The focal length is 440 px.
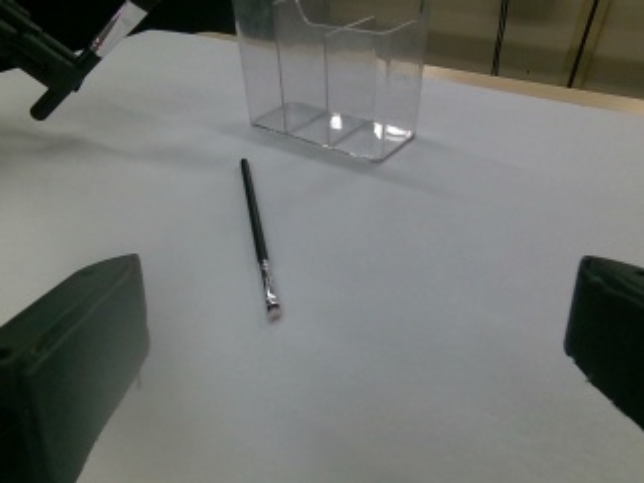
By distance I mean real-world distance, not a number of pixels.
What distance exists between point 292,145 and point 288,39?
7.4 centimetres

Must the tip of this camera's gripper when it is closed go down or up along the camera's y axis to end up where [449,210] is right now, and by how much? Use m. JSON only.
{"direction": "up", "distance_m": 0.024}

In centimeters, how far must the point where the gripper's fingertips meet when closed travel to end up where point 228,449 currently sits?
8.5

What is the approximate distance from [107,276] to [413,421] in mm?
121

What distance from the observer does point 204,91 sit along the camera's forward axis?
42.9 centimetres

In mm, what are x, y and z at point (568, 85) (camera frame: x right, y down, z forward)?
(744, -472, 1322)

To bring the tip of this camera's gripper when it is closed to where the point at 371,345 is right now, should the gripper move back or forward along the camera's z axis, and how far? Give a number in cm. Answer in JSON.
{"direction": "forward", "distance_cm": 7.0}

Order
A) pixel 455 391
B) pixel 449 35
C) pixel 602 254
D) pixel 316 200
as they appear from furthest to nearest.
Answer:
1. pixel 449 35
2. pixel 316 200
3. pixel 602 254
4. pixel 455 391

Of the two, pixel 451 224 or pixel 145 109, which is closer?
pixel 451 224

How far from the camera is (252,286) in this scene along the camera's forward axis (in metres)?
0.212

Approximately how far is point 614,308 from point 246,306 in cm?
15.5

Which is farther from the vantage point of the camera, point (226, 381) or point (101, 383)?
point (226, 381)

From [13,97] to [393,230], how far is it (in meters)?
0.435

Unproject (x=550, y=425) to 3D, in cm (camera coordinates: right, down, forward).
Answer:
(7.9, 6.4, 15.2)

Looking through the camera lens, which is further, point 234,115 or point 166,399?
point 234,115

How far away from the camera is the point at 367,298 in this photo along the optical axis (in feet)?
0.666

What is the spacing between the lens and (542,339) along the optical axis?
181 mm

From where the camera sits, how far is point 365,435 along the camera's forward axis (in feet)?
0.499

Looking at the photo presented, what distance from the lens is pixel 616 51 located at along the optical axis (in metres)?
1.215

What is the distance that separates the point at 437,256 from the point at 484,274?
0.079 ft

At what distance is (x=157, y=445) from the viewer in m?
0.152

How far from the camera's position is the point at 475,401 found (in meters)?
0.161

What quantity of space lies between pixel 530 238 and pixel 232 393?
6.69 inches

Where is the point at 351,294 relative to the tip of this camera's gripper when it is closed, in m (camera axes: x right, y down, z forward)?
(0.007, 0.019, 0.093)

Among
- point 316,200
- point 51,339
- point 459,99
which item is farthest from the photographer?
point 459,99

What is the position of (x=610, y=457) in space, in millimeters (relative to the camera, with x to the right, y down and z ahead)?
(94, 70, 143)

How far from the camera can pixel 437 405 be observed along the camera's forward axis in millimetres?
160
